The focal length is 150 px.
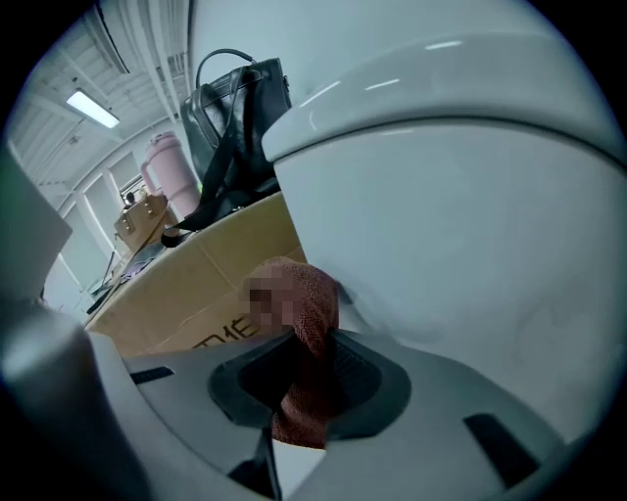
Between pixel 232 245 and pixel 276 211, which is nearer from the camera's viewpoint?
pixel 232 245

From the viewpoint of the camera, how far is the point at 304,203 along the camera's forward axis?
11.3cm

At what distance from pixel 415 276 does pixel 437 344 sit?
0.06 meters

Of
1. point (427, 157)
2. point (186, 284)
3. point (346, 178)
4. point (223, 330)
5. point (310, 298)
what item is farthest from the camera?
point (223, 330)

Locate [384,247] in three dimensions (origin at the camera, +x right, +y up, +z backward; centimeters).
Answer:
(3.6, 0.3, -7.0)

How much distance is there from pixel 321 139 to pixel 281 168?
0.06 metres

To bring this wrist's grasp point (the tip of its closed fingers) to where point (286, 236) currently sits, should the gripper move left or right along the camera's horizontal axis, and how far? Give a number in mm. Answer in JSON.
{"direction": "left", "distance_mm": 44}

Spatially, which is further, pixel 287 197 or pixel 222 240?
pixel 222 240

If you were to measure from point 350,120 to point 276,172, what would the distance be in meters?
0.10

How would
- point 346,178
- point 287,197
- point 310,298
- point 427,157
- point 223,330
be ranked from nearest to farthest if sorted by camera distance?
point 427,157
point 346,178
point 310,298
point 287,197
point 223,330

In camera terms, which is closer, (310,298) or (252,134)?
(310,298)

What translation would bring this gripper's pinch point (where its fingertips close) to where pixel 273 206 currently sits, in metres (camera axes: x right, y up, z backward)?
(-0.061, 0.133, -0.143)

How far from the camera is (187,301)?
0.21 m

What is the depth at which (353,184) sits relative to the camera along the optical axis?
0.212 feet

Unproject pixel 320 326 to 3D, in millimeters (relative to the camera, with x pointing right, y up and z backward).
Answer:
(5, -47, -88)

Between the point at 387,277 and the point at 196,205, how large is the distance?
16.75 inches

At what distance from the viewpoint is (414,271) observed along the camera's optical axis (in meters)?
0.06

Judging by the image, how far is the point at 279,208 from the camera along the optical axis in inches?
10.12

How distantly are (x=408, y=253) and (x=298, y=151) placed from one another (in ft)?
0.29

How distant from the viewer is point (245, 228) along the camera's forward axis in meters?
0.23

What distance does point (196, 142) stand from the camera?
0.689ft

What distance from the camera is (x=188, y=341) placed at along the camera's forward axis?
0.760ft

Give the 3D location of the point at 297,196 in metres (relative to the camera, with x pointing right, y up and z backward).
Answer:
(-0.013, 0.046, -0.117)

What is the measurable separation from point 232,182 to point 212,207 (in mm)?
63

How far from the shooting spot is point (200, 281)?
217mm

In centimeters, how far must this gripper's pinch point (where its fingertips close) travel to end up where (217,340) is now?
30.7

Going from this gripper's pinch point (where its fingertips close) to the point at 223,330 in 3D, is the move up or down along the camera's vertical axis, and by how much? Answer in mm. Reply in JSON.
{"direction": "down", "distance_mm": 120}
